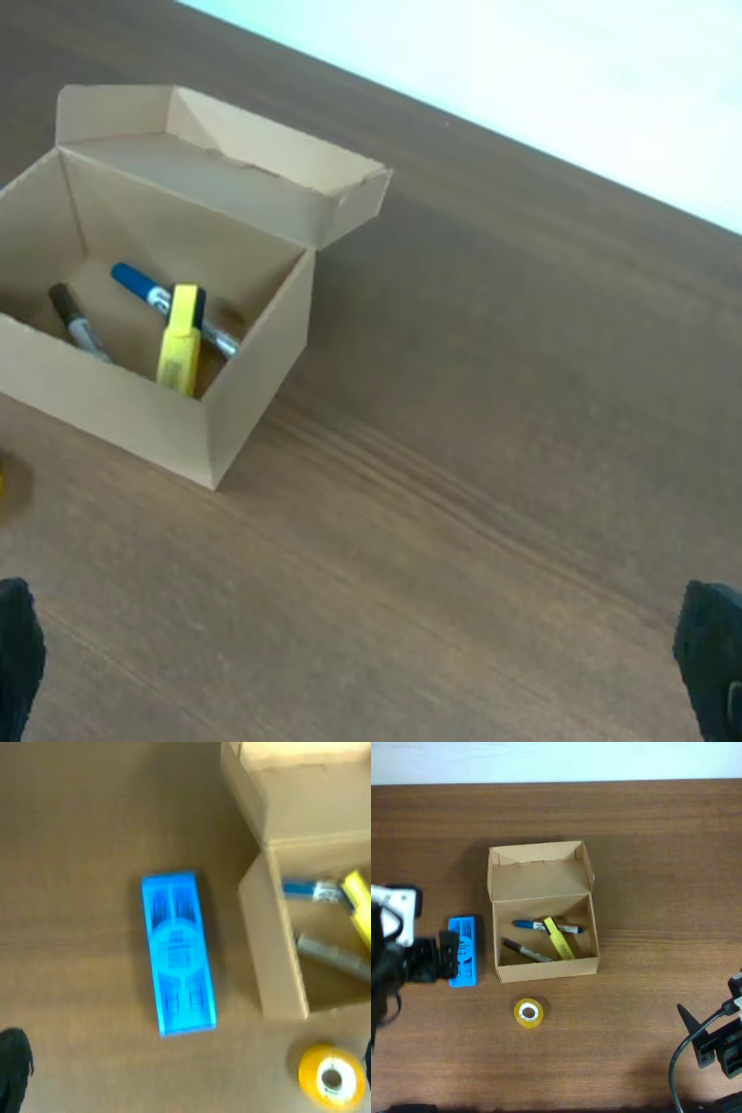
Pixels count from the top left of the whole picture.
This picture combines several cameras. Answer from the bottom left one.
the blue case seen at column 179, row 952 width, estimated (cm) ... 5.1
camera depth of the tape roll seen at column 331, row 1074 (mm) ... 331
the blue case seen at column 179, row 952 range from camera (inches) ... 12.4
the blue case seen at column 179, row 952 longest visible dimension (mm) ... 155
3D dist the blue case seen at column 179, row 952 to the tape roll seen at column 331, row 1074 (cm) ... 18.8
